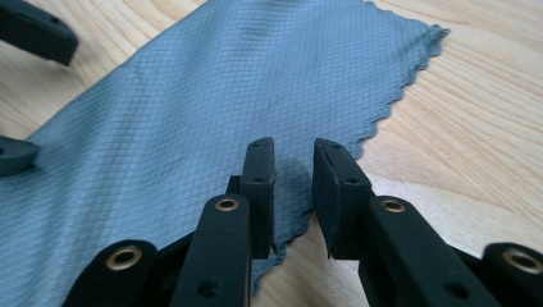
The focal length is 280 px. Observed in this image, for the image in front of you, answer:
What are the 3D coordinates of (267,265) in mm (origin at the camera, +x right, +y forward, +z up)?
(-1, 98, -39)

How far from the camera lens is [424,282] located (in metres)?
0.05

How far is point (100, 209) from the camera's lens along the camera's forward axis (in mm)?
108

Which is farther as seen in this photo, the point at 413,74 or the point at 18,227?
the point at 413,74

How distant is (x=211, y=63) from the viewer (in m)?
0.15

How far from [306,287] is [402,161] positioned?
0.214 ft

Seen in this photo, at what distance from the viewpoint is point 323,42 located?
0.15 m

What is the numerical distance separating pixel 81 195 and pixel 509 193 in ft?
0.56

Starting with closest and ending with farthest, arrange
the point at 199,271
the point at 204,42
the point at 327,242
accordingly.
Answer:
the point at 199,271, the point at 327,242, the point at 204,42

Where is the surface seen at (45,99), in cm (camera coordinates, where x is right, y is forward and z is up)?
(-11.4, 13.9, 2.8)

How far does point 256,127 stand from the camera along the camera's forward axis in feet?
0.42

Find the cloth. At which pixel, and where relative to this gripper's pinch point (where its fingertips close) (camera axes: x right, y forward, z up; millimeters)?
[192, 115], offset (-46, 19, 27)

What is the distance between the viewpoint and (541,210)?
10.7cm

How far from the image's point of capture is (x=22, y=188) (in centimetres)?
11.2

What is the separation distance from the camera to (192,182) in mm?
115

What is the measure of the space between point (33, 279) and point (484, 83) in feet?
0.69

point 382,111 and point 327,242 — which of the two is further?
point 382,111

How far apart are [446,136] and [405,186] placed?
0.03m
